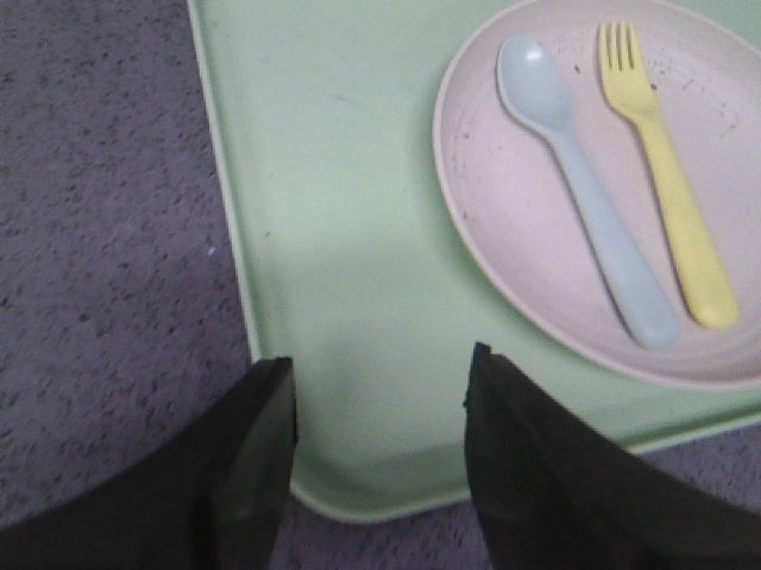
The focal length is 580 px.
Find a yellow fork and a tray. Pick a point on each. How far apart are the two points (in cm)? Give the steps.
Yellow fork: pixel (706, 287), depth ≈ 25.1 cm
Tray: pixel (363, 285), depth ≈ 23.7 cm
Gap across the image ≈ 14.6 cm
Depth gap = 25.1 − 23.7 = 1.4 cm
Total distance = √(gap across the image² + depth gap²) = √(14.6² + 1.4²) = 14.7 cm
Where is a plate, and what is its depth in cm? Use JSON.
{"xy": [503, 187], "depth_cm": 26.2}
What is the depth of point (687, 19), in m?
0.29
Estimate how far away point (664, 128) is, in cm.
28.6
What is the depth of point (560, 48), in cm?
29.3
